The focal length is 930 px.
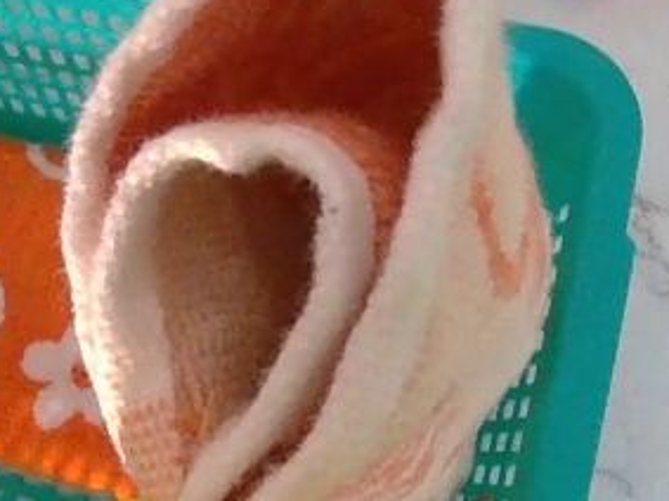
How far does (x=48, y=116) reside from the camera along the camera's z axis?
40.1 centimetres

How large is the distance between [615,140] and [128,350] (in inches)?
9.63

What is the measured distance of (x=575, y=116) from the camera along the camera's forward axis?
30.5cm

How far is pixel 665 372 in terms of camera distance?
0.379 meters

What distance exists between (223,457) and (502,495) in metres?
0.228

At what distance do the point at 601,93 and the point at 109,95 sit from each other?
0.809 ft

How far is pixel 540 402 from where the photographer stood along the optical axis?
0.279 m

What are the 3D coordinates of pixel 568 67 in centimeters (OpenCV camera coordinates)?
(7.1, -5.6, 30.0)

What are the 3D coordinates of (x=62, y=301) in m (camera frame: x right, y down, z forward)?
(-0.112, 0.021, 0.371)

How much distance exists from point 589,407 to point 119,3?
0.662 ft

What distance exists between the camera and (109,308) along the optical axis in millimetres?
73

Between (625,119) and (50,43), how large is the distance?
0.687 ft

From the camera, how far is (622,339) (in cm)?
38.3

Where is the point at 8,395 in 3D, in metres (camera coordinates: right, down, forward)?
(-0.131, 0.058, 0.357)

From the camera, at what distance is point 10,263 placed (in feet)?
1.235

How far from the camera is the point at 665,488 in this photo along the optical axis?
1.205 ft

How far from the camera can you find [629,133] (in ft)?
0.968
